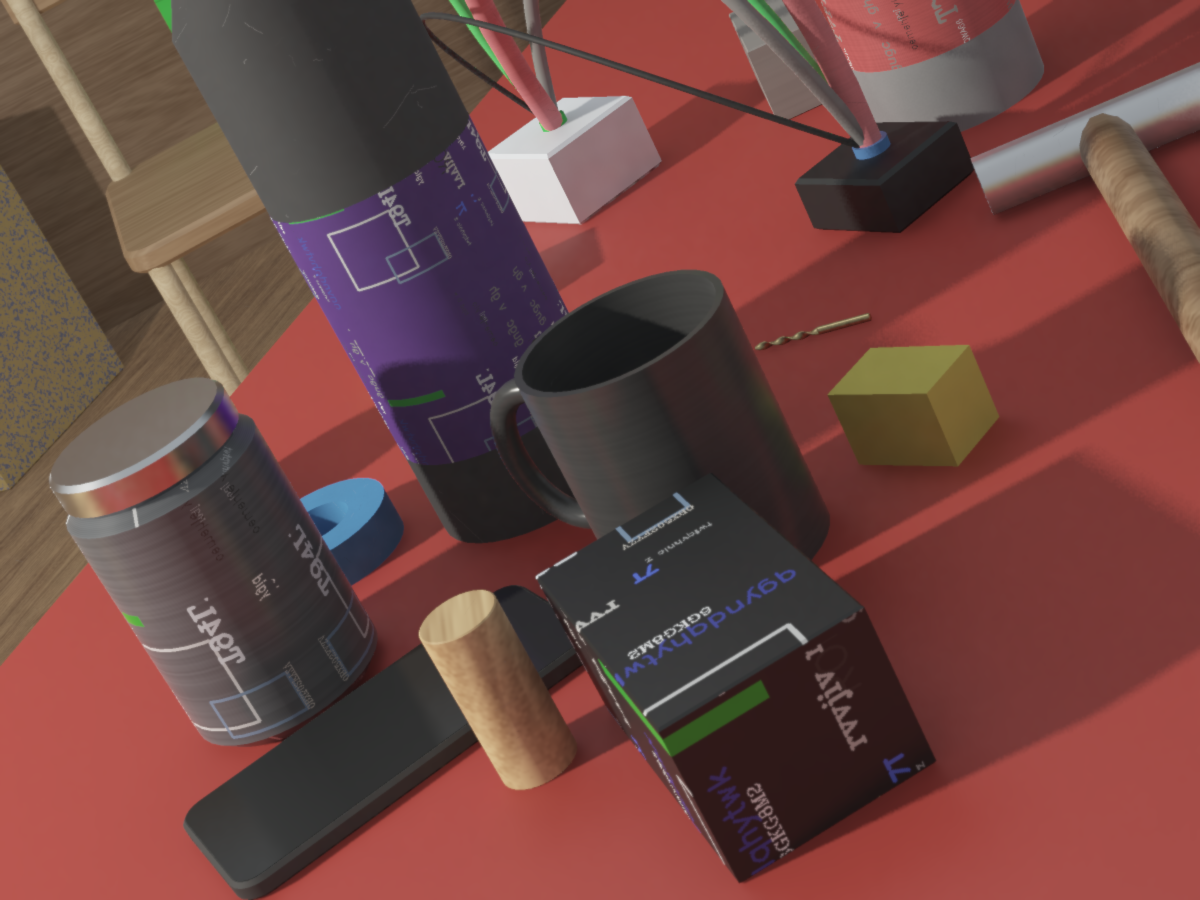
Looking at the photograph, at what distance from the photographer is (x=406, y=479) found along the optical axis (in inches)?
38.77

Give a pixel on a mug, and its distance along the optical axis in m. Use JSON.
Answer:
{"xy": [655, 411], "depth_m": 0.730}

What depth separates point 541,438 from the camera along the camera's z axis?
0.872 m

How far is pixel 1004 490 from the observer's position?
0.755 metres

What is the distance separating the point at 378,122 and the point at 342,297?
7.4 cm

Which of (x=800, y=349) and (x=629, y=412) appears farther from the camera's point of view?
(x=800, y=349)

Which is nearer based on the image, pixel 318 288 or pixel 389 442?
pixel 318 288

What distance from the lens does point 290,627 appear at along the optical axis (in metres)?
0.810

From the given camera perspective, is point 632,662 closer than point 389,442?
Yes

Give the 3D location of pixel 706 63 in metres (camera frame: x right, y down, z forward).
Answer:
(0.064, -0.233, 1.315)

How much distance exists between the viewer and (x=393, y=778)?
0.753 metres

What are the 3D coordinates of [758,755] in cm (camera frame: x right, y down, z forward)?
(4.5, 8.7, 62.2)

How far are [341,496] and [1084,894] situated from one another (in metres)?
0.460

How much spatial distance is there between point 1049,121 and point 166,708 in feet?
1.571

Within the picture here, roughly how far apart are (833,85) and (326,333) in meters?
0.353

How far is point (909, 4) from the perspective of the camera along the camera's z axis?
102.0cm

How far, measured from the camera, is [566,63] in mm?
1448

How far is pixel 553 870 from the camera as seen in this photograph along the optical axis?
68.0cm
